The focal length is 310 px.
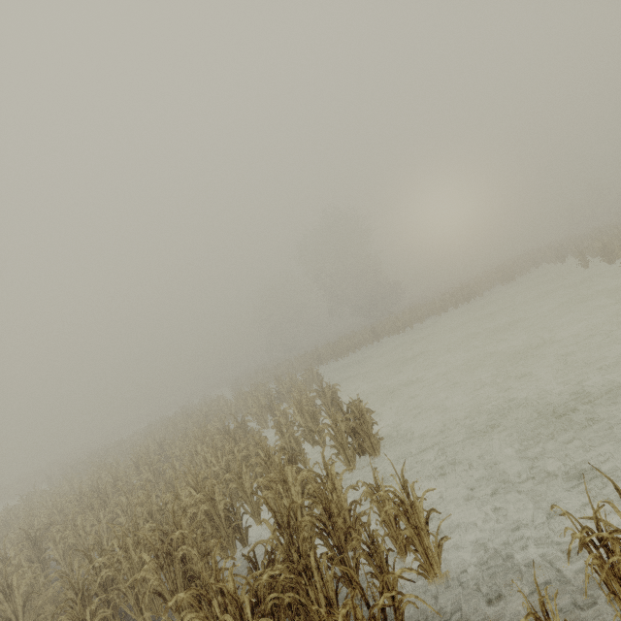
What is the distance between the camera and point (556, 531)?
4605 mm

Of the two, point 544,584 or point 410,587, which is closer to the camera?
point 544,584

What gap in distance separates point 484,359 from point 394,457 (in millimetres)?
7349

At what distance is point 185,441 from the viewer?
1667cm

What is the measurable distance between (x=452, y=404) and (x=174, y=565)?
886cm

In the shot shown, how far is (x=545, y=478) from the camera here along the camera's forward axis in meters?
5.68

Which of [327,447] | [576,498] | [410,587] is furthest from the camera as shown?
[327,447]

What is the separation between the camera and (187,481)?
30.5 feet

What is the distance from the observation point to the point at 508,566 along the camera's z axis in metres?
4.38

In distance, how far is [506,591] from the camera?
406 cm

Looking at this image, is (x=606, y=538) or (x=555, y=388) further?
(x=555, y=388)

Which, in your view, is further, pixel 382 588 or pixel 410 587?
pixel 410 587

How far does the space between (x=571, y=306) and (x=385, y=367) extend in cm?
995

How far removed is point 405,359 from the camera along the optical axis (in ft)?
63.3

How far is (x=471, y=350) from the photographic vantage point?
607 inches

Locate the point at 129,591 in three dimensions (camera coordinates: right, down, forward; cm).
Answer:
(-351, 545, 603)

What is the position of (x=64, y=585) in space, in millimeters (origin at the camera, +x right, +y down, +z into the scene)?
(-5552, 6208, 7008)

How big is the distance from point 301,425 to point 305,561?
23.5 ft

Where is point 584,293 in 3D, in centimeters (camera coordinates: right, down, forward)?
(1470, -91, 1666)

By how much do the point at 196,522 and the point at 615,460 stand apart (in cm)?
783

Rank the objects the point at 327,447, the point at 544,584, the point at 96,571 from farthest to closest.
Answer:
the point at 327,447 → the point at 96,571 → the point at 544,584

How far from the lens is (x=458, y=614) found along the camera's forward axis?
4.02 m

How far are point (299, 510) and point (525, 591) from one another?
3.68 meters
